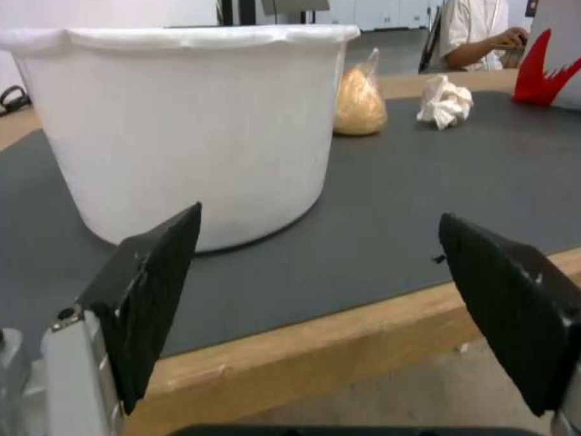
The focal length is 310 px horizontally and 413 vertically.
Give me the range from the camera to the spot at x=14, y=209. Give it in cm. The camera is 23.1 cm from the spot at x=14, y=209.
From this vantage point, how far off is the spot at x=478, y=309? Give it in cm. Depth: 10.2 cm.
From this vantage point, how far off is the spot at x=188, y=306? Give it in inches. Estimated at 6.0 in.
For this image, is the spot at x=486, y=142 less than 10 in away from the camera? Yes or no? no
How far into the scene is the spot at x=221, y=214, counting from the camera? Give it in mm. Close to 170 mm.
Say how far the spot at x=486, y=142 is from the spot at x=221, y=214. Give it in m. Close to 0.325 m.
